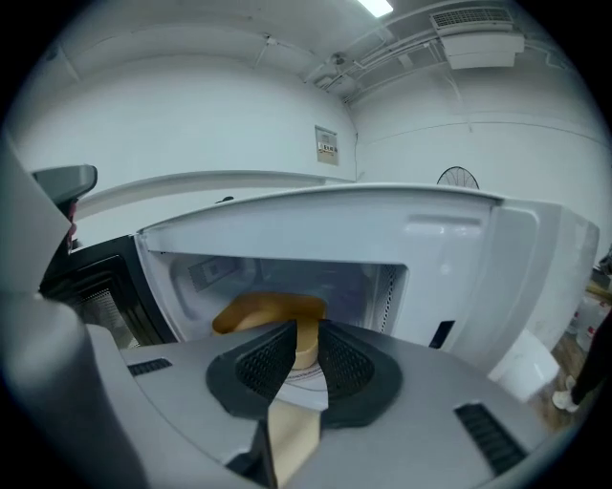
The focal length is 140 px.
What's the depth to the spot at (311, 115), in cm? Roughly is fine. 167 cm
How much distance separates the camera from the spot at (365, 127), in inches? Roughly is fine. 79 in
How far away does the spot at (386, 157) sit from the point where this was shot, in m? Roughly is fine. 1.93 m
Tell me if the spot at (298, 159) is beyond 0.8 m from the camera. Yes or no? yes
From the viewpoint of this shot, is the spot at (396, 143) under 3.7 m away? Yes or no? yes
